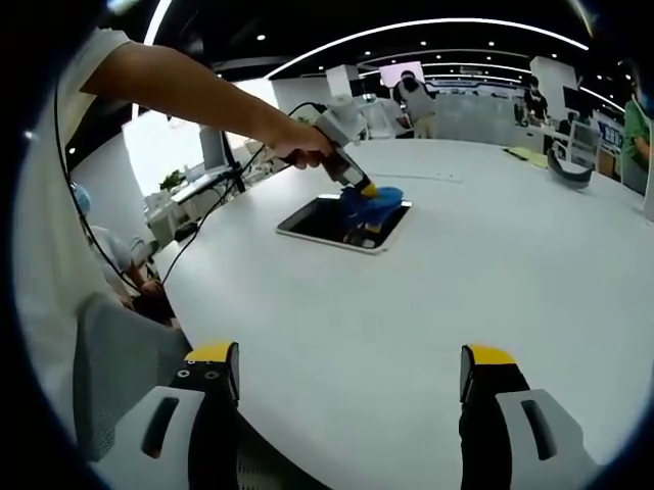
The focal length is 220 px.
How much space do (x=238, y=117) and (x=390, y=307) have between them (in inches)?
12.12

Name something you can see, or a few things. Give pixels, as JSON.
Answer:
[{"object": "mirror", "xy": [332, 219]}]

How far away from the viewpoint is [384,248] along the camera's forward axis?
297 mm

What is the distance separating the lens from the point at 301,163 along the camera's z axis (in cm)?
33.9

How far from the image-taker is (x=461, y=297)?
202 mm

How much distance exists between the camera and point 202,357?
0.254ft

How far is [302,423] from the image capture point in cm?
13.4

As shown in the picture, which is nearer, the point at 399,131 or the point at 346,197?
the point at 346,197

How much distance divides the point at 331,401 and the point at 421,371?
3.16 inches

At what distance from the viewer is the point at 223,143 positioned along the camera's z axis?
0.722 metres

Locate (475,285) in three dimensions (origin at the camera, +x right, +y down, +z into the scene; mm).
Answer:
(156, 40, 208)

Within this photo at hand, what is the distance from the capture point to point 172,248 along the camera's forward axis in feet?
1.777

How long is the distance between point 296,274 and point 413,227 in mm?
194

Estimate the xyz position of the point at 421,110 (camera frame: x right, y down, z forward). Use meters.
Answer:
(0.929, -1.567, 1.924)

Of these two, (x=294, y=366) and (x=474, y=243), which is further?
(x=474, y=243)

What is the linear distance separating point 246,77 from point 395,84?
4077 millimetres

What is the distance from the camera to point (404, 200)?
0.403 meters

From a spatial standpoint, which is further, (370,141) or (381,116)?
(381,116)
